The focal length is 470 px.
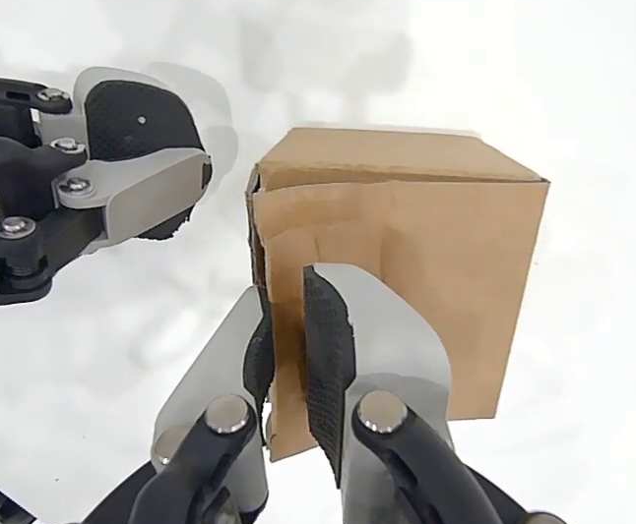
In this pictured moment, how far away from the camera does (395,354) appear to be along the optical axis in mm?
89

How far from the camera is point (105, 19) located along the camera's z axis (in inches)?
8.06

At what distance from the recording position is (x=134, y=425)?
291 millimetres

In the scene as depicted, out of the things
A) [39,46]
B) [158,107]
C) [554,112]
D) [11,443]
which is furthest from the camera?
[11,443]

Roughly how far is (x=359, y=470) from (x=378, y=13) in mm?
172

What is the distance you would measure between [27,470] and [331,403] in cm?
32.1

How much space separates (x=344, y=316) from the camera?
0.099 metres

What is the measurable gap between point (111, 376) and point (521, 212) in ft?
0.808

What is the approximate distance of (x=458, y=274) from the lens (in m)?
0.124

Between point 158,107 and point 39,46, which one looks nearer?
point 158,107

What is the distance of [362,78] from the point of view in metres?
0.198

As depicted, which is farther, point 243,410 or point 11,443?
point 11,443

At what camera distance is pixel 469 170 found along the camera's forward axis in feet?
0.401

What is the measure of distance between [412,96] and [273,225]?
10.9 cm

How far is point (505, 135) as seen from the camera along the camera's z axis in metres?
0.196

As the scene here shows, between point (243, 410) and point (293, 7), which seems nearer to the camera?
point (243, 410)

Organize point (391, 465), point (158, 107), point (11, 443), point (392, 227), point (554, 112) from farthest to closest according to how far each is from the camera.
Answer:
point (11, 443) → point (554, 112) → point (158, 107) → point (392, 227) → point (391, 465)

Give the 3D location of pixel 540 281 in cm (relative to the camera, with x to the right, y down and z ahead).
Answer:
(10.3, 0.9, 21.6)

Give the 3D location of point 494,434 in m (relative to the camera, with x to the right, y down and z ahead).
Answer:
(0.097, 0.097, 0.252)

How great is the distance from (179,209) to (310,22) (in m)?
0.092

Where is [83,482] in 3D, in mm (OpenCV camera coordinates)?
(-163, 152, 319)

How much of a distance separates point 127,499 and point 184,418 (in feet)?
0.053

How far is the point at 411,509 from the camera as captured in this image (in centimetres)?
7.1
